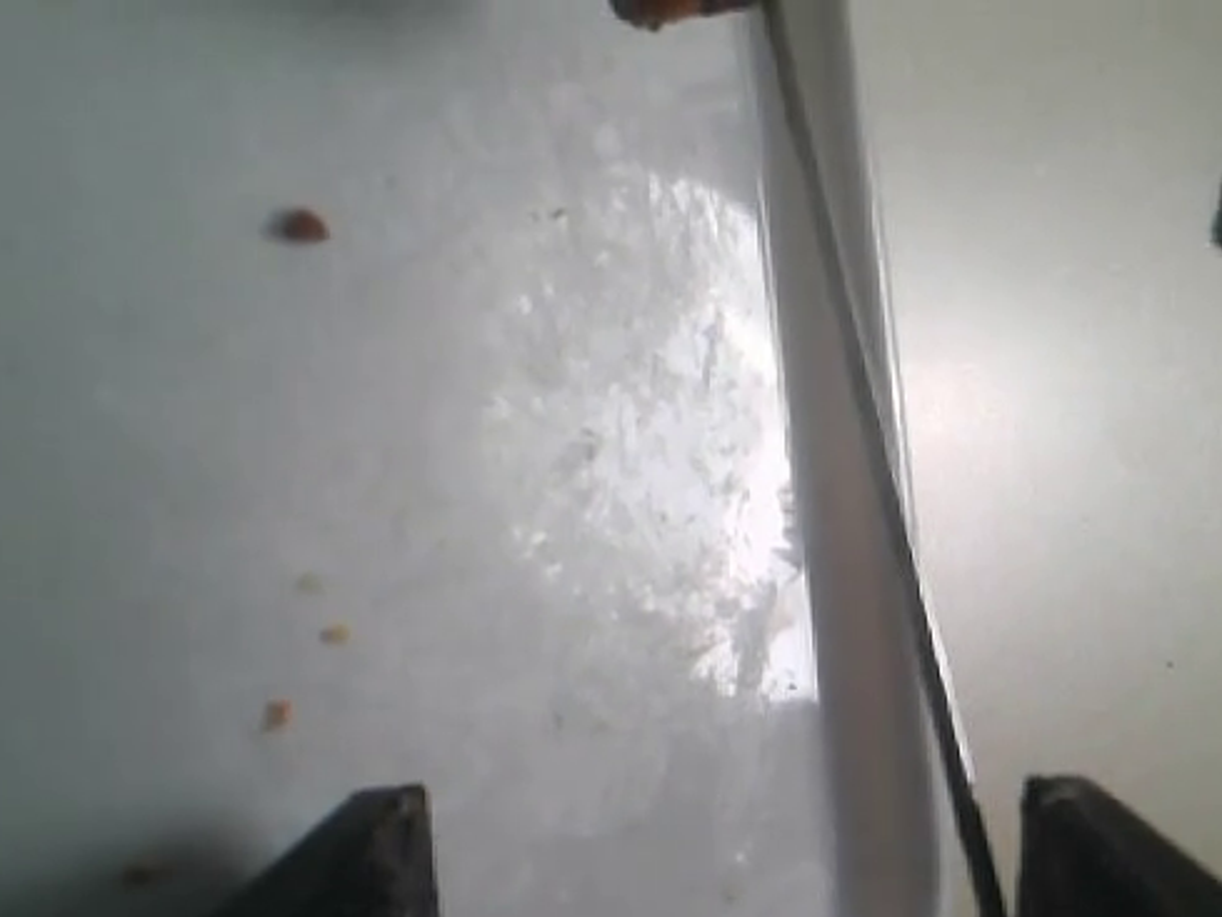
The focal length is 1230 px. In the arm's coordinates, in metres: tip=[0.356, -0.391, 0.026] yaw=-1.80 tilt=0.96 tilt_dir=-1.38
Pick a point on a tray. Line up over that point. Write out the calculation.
Tray: at (521, 431)
Going straight down, the gripper lands at: (484, 819)
Offset right in the picture ≈ 0.007 m
Offset up in the picture ≈ 0.045 m
Picture right, in the arm's axes = (cos(yaw), sin(yaw)) = (cos(-1.80), sin(-1.80)) = (-0.227, -0.974)
Picture up, in the arm's axes = (-sin(yaw), cos(yaw)) = (0.974, -0.227)
Move = offset right * picture right + offset up * picture up = 0.007 * (-0.227, -0.974) + 0.045 * (0.974, -0.227) = (0.042, -0.017) m
New position = tip + move = (0.356, -0.391) + (0.042, -0.017) = (0.398, -0.408) m
Distance to move = sqrt(0.042^2 + (-0.017)^2) = 0.045 m
Lined up already (within 0.02 m)? 0.045 >= 0.02, so no
